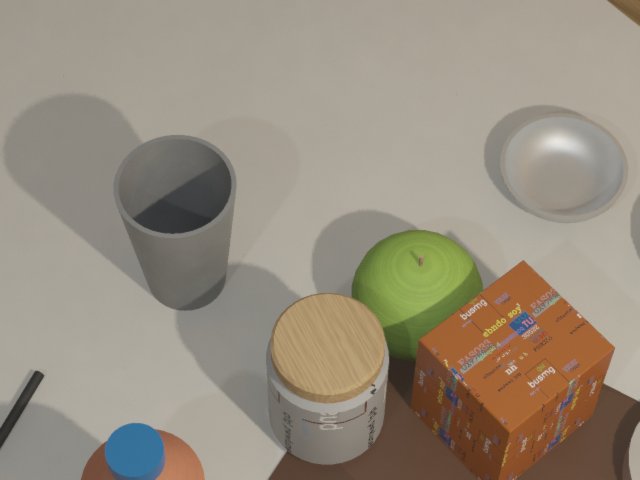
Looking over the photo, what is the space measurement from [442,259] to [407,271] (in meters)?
0.023

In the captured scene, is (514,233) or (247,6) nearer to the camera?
(514,233)

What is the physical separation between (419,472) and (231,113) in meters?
0.293

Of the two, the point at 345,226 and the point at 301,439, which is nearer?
the point at 301,439

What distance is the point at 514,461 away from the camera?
96.7 centimetres

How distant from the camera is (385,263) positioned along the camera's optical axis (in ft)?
3.265

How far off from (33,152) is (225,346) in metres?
0.200

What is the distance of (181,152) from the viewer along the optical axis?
1.008m

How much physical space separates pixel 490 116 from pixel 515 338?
242 millimetres

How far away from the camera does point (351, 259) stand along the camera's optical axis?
108.1cm

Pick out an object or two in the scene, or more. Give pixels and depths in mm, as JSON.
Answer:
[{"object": "bowl", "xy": [563, 167], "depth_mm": 1114}, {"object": "cup", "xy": [176, 203], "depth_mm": 1048}]

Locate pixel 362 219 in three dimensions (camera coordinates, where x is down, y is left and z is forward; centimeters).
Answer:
(-1.4, -2.8, 109.6)

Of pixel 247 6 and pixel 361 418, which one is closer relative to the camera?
pixel 361 418

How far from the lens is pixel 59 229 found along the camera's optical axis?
109.2 cm

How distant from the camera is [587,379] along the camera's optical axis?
3.115ft

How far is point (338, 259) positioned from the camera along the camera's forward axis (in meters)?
1.081

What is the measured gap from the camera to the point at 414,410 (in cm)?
101.9

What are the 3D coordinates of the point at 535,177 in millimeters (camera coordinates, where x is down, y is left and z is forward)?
(-42, -145, 1109)
